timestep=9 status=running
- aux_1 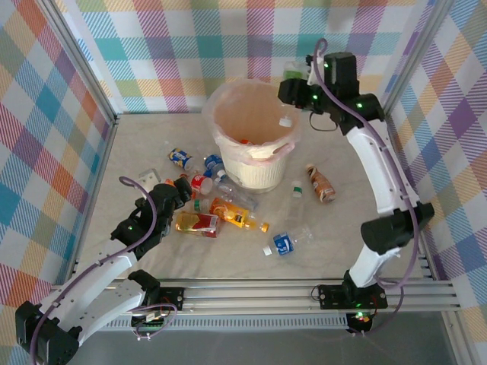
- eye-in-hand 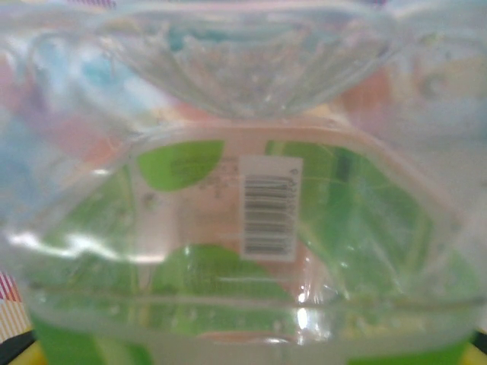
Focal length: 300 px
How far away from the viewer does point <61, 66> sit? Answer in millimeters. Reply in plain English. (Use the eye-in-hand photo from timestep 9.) Somewhere near 386 mm.
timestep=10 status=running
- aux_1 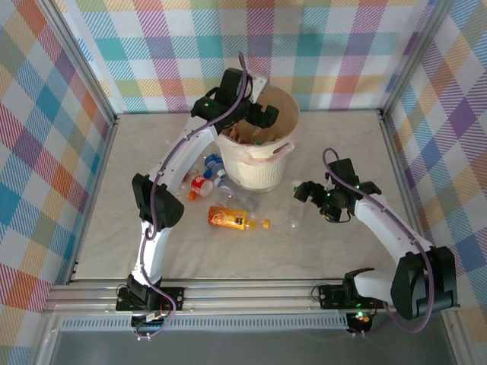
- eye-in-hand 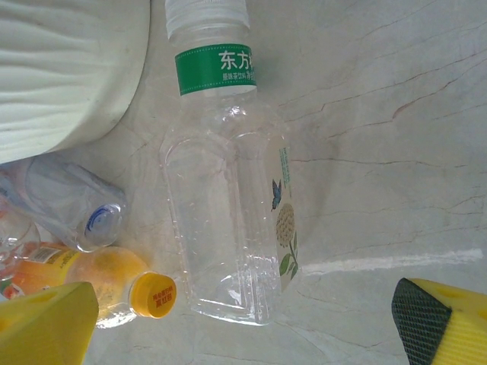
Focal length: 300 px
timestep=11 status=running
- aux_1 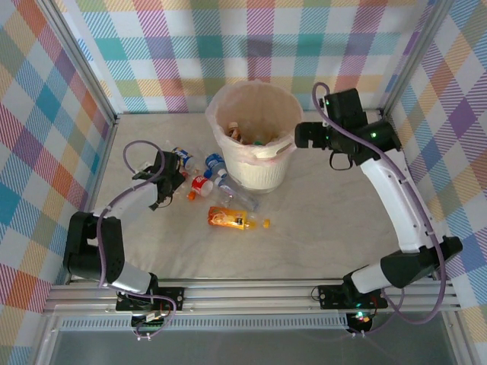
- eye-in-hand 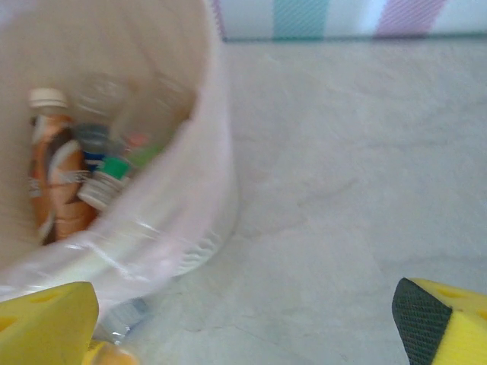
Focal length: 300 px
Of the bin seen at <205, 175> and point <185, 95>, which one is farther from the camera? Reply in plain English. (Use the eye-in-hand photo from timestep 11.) Point <185, 95> is deeper.
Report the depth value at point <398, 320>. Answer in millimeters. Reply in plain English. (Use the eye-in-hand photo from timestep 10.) Point <398, 320> sits about 91 mm away.
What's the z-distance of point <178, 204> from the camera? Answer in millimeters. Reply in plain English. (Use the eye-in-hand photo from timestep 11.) Estimated at 143 mm.
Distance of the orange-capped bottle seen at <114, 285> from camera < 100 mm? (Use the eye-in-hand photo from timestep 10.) Nope
